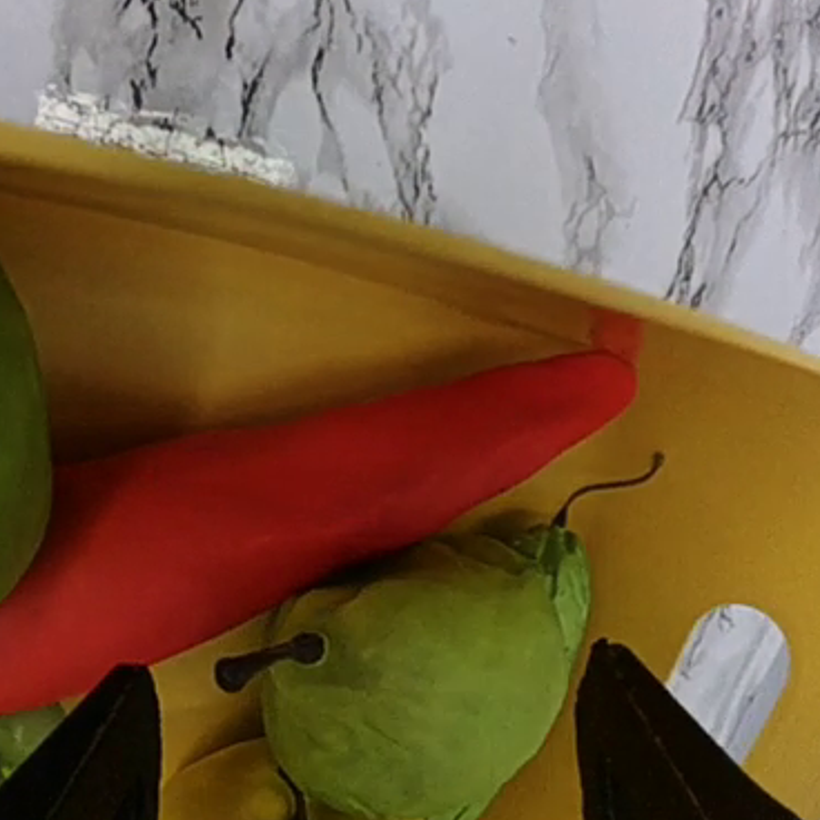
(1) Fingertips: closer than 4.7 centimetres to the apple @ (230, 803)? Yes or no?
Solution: no
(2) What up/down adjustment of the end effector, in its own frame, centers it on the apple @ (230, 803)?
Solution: down 8.2 centimetres
